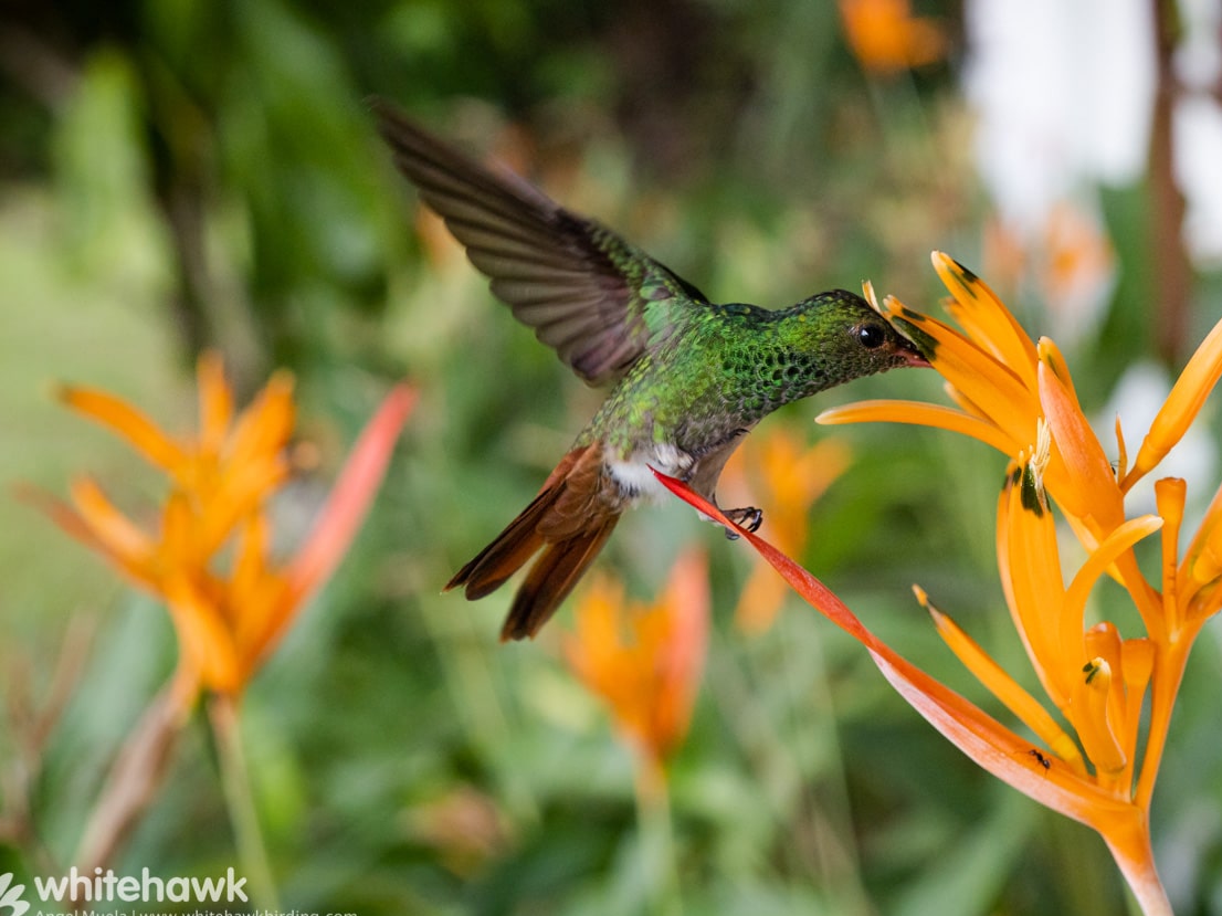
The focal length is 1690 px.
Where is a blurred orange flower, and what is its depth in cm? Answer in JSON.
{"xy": [223, 518], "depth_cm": 30.2}
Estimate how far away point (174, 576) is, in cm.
29.8
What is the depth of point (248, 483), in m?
0.303
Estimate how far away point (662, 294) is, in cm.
25.7
